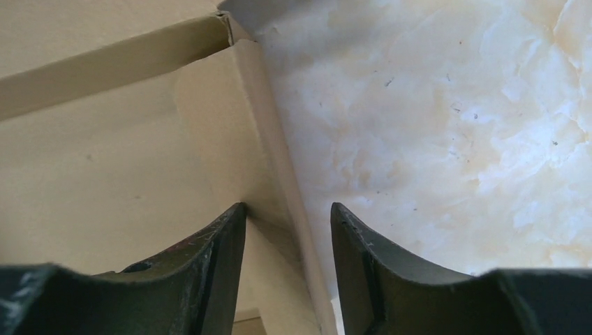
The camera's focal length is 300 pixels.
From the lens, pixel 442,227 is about 8 in away.
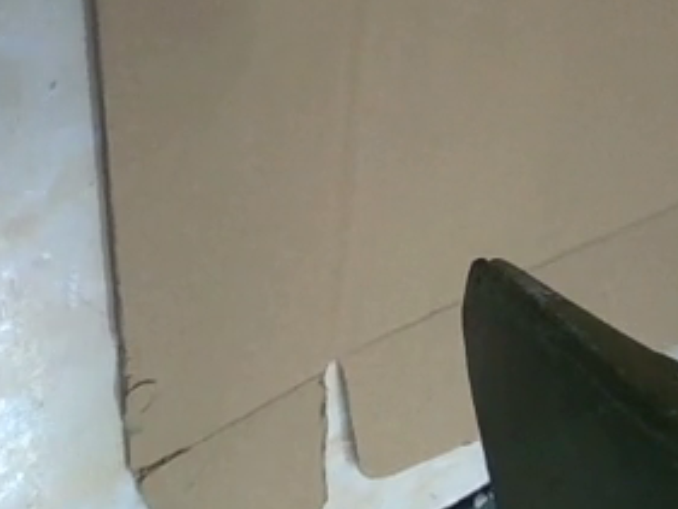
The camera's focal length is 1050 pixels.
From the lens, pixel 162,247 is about 8 in away.
